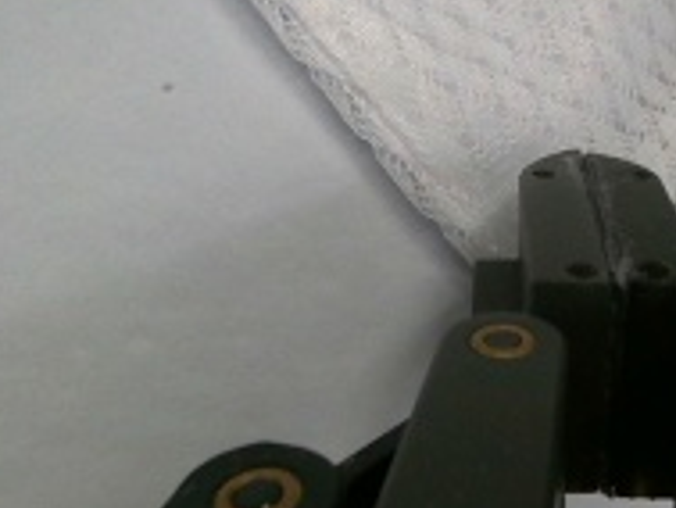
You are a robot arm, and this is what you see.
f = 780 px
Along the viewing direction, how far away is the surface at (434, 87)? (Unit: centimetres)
10.7cm
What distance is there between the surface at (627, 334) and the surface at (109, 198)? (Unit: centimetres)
5.9cm
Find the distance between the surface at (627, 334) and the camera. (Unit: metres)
0.072m
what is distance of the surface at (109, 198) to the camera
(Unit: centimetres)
9.4cm
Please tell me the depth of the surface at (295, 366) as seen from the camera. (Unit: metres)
0.097m
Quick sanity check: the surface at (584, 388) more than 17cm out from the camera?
no
